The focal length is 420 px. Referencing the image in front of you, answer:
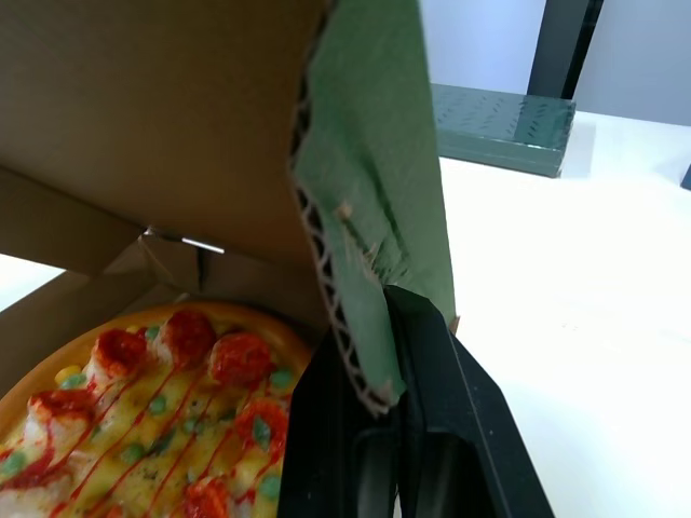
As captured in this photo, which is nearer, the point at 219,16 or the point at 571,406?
the point at 219,16

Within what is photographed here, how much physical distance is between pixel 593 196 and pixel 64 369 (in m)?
0.421

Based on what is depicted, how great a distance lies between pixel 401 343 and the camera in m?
0.071

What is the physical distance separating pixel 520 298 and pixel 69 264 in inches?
11.02

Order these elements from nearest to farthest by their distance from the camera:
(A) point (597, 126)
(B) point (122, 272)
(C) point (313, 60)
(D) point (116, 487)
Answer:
(C) point (313, 60) → (D) point (116, 487) → (B) point (122, 272) → (A) point (597, 126)

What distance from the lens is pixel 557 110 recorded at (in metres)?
0.468

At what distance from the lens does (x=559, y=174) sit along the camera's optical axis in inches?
16.08

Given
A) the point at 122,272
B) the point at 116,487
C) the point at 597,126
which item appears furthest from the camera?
the point at 597,126

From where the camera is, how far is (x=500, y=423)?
0.202 ft

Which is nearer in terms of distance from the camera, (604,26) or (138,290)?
(138,290)

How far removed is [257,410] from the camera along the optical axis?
194mm

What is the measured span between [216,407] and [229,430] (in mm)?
14

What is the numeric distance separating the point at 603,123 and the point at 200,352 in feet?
1.746

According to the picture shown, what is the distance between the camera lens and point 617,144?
0.463 metres

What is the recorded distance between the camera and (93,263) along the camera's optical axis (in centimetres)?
25.1

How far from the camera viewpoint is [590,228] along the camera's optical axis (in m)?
0.342

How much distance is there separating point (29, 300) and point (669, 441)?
0.342m

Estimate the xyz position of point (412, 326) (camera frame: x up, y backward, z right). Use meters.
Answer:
(-0.011, -0.073, 0.012)

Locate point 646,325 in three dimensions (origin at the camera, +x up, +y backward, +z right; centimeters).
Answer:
(-4.1, -26.1, 18.8)

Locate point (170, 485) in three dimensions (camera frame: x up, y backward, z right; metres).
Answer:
(-0.093, -0.173, -0.073)

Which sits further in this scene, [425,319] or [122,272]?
[122,272]

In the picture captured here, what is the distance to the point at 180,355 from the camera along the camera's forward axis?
0.219 metres

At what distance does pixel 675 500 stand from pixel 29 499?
27.1 cm
